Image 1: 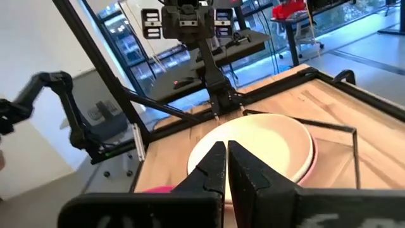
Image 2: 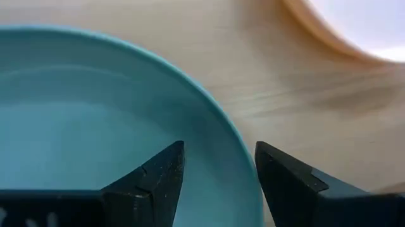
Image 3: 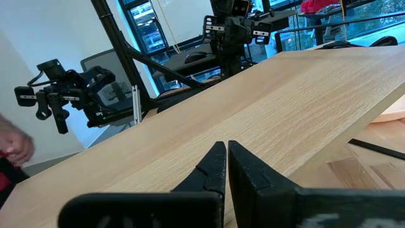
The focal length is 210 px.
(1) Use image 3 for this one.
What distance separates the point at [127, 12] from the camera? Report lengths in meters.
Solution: About 3.33 m
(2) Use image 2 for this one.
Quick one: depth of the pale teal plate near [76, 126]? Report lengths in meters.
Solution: About 0.10 m
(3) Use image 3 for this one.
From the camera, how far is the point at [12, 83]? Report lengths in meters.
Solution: About 2.44 m
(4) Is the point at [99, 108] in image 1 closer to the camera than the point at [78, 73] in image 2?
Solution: Nope
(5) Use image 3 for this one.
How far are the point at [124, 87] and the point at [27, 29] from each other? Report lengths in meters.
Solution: About 1.25 m
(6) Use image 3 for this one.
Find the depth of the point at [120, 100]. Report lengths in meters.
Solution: About 2.47 m
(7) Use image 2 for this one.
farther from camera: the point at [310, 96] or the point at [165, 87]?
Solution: The point at [310, 96]
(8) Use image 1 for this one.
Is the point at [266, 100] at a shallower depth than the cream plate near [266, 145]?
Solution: Nope
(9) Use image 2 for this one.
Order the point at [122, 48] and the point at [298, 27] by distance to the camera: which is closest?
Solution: The point at [122, 48]
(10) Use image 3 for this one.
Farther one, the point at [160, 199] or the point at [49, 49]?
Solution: The point at [49, 49]
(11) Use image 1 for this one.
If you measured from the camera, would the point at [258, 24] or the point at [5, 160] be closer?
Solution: The point at [5, 160]
